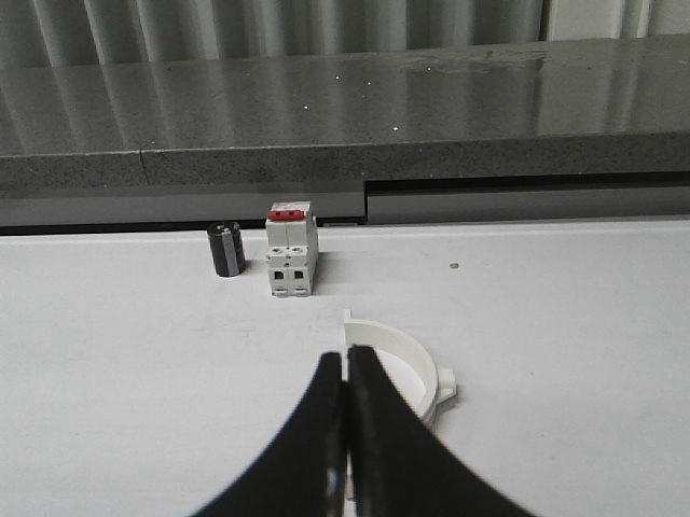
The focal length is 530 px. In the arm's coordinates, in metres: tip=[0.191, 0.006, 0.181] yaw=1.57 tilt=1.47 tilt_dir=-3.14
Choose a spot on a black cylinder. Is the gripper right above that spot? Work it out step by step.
Black cylinder: at (223, 234)
Where the gripper would land: below the picture
Offset right in the picture ≈ -0.121 m
Offset up in the picture ≈ 0.350 m
Picture right, in the arm's axes = (cos(yaw), sin(yaw)) = (cos(1.57), sin(1.57)) = (0.001, 1.000)
Picture up, in the arm's axes = (-sin(yaw), cos(yaw)) = (-1.000, 0.001)
Move = offset right × picture right + offset up × picture up = -0.121 × (0.001, 1.000) + 0.350 × (-1.000, 0.001) = (-0.350, -0.121) m
Target = tip + move = (0.191, 0.006) + (-0.350, -0.121) = (-0.159, -0.115) m
Distance to move = √((-0.350)² + (-0.121)²) = 0.370 m
Lined up (within 0.02 m)? 0.370 ≥ 0.02, so no
